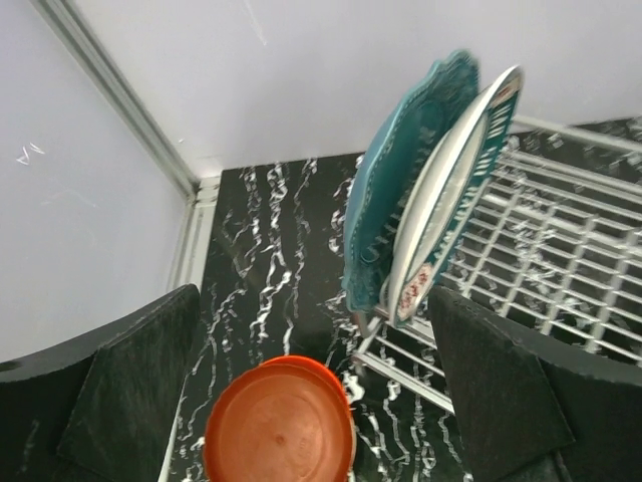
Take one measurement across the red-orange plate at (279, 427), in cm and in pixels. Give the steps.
Physical size ≈ 17.0 cm
Opposite edges: (208, 422), (349, 422)
Size in pixels = 349 − 208 = 141 px
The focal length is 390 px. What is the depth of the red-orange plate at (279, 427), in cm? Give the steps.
Distance = focal length × physical size ÷ size in pixels = 390 × 17.0 ÷ 141 = 47.0 cm
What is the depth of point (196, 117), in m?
0.641
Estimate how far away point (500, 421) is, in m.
0.091
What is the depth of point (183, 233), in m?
0.719
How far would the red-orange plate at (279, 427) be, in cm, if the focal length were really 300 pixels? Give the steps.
Distance = focal length × physical size ÷ size in pixels = 300 × 17.0 ÷ 141 = 36.2 cm
